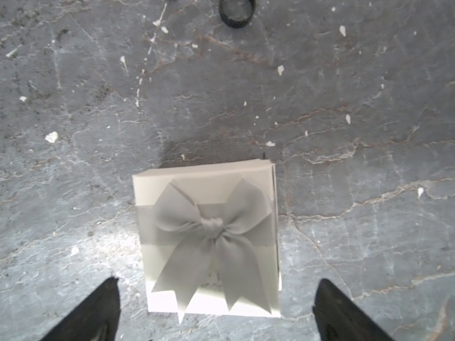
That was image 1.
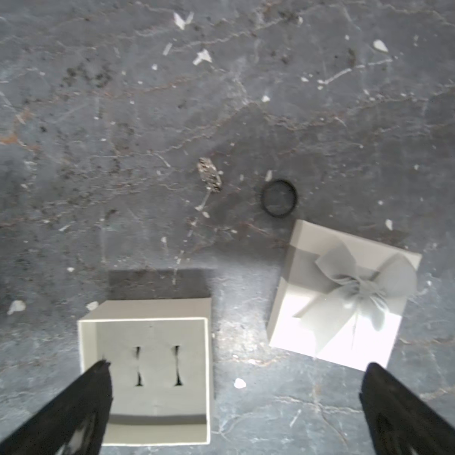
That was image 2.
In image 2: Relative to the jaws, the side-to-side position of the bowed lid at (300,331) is 4 cm to the right.
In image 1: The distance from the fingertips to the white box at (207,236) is 2 cm.
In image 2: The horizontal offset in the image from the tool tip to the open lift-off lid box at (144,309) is 6 cm to the left.
